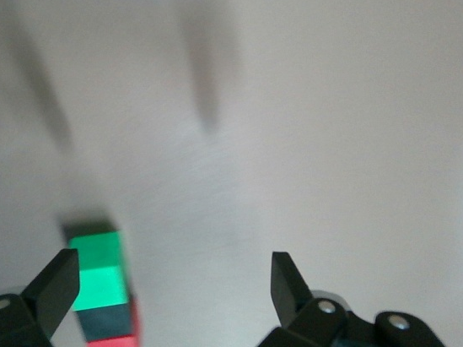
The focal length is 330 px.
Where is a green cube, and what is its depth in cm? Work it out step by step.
Location: (103, 281)
Opposite edges: (91, 234), (101, 306)
Apparent size = sqrt((101 - 91)^2 + (306 - 234)^2) = 73 px
Real size: about 4.7 cm
Distance = focal length * real size / apparent size = 330 * 4.7 / 73 = 21.2 cm
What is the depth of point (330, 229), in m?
0.253
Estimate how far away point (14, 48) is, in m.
0.171
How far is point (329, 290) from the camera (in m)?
0.281
